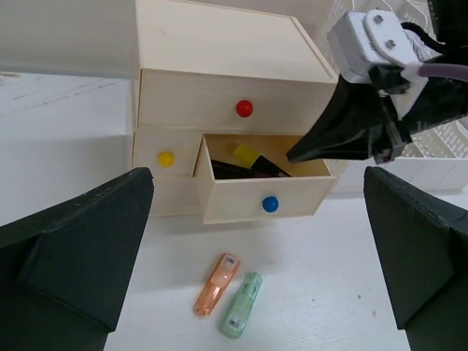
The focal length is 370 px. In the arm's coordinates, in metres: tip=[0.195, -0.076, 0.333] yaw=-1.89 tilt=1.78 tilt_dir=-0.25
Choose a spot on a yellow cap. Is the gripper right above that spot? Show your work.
Yellow cap: at (245, 153)
Spot straight below the gripper: below the image
Gap right in the image ≈ 0.035 m
Gap up in the image ≈ 0.270 m
Image right, in the arm's axes = (cos(yaw), sin(yaw)) = (cos(-1.89), sin(-1.89)) = (-0.314, -0.949)
Image up, in the arm's axes = (-sin(yaw), cos(yaw)) = (0.949, -0.314)
Move = gap right · image right + gap up · image up = 0.035 · (-0.314, -0.949) + 0.270 · (0.949, -0.314) = (0.245, -0.118) m
New position = tip + move = (0.195, -0.076) + (0.245, -0.118) = (0.440, -0.194) m
Distance to move = √(0.245² + (-0.118)²) = 0.272 m
Lined up (within 0.02 m)? 0.272 ≥ 0.02, so no
